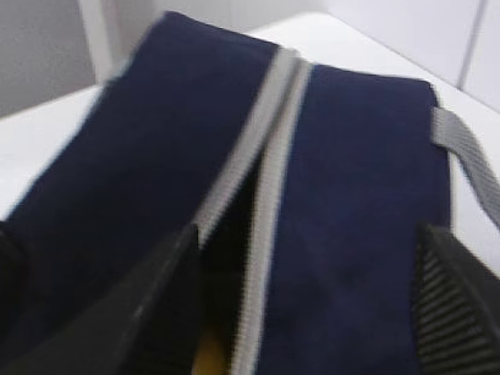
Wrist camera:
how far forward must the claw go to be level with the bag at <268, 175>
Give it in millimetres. That'd be 75 millimetres.
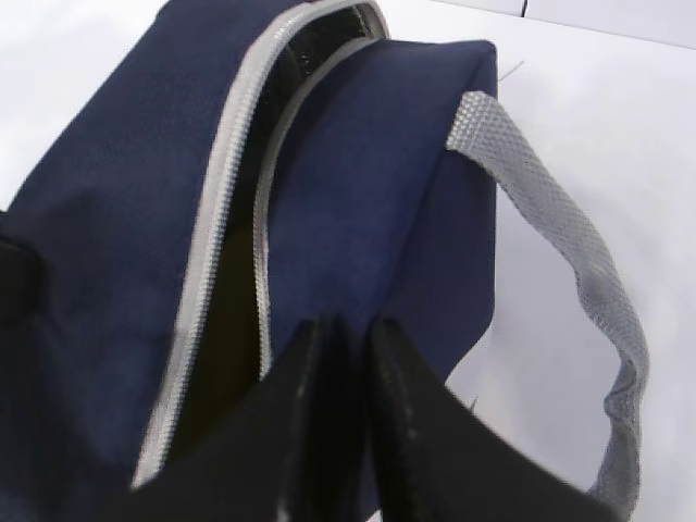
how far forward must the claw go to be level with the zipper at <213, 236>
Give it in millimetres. That'd be 12 millimetres.
